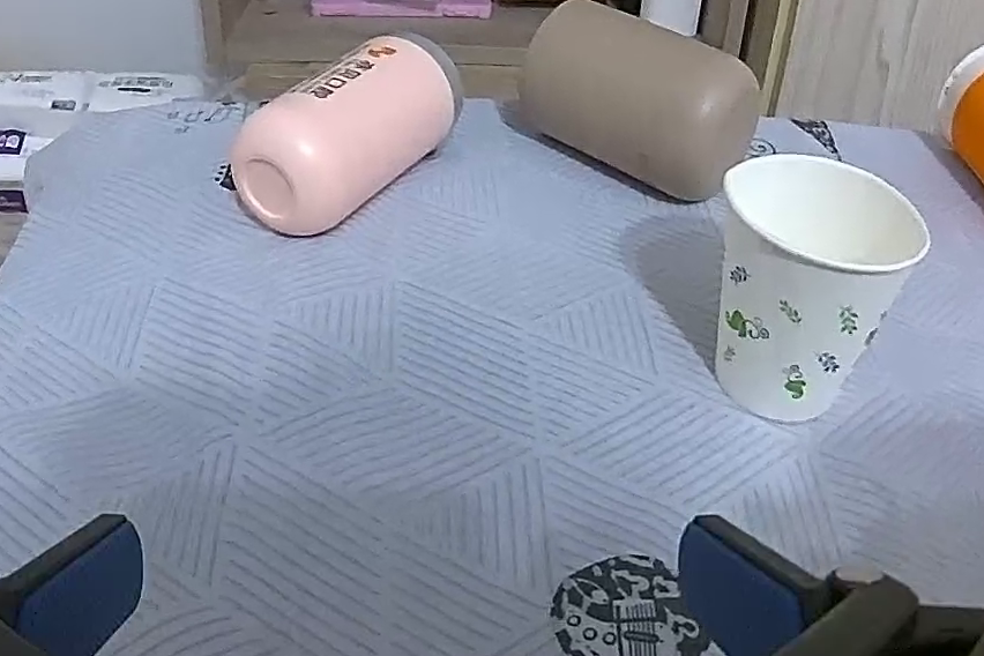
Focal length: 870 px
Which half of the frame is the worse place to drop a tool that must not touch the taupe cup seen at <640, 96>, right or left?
right
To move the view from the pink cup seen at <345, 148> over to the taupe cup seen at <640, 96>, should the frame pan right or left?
right
